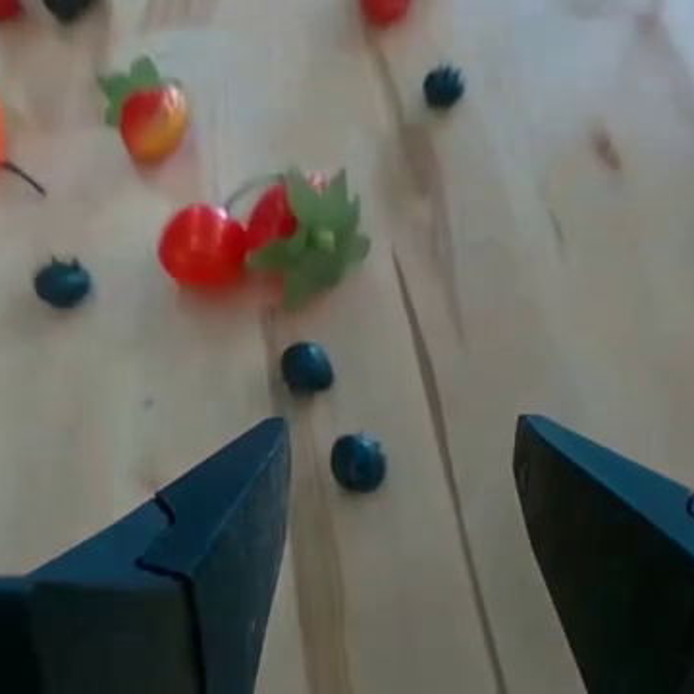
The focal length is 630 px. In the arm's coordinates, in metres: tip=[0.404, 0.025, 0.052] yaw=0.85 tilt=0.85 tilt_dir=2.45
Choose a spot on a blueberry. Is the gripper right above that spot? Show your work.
Blueberry: at (359, 463)
Spot straight below the gripper: (399, 526)
Gap right in the picture ≈ -0.010 m
Gap up in the picture ≈ 0.015 m
Picture right, in the arm's axes = (cos(yaw), sin(yaw)) = (cos(0.85), sin(0.85)) = (0.660, 0.751)
Picture up, in the arm's axes = (-sin(yaw), cos(yaw)) = (-0.751, 0.660)
Move = gap right × picture right + gap up × picture up = -0.010 × (0.660, 0.751) + 0.015 × (-0.751, 0.660) = (-0.018, 0.002) m
Goal = tip + move = (0.404, 0.025) + (-0.018, 0.002) = (0.386, 0.027) m
Length of the move = √((-0.018)² + 0.002²) = 0.018 m
Lined up (within 0.02 m)? 0.018 < 0.02, so yes
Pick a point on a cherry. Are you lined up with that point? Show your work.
Cherry: at (203, 245)
Spot straight below the gripper: (399, 526)
Gap right in the picture ≈ -0.054 m
Gap up in the picture ≈ 0.074 m
Picture right, in the arm's axes = (cos(yaw), sin(yaw)) = (cos(0.85), sin(0.85)) = (0.660, 0.751)
Picture up, in the arm's axes = (-sin(yaw), cos(yaw)) = (-0.751, 0.660)
Move = gap right × picture right + gap up × picture up = -0.054 × (0.660, 0.751) + 0.074 × (-0.751, 0.660) = (-0.091, 0.008) m
Goal = tip + move = (0.404, 0.025) + (-0.091, 0.008) = (0.313, 0.033) m
Length of the move = √((-0.091)² + 0.008²) = 0.091 m
Lined up (within 0.02 m)? 0.091 ≥ 0.02, so no
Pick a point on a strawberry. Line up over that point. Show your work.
Strawberry: at (305, 218)
Spot straight below the gripper: (399, 526)
Gap right in the picture ≈ -0.024 m
Gap up in the picture ≈ 0.075 m
Picture right, in the arm's axes = (cos(yaw), sin(yaw)) = (cos(0.85), sin(0.85)) = (0.660, 0.751)
Picture up, in the arm's axes = (-sin(yaw), cos(yaw)) = (-0.751, 0.660)
Move = gap right × picture right + gap up × picture up = -0.024 × (0.660, 0.751) + 0.075 × (-0.751, 0.660) = (-0.072, 0.031) m
Goal = tip + move = (0.404, 0.025) + (-0.072, 0.031) = (0.332, 0.056) m
Length of the move = √((-0.072)² + 0.031²) = 0.078 m
Lined up already (within 0.02 m)? 0.078 ≥ 0.02, so no
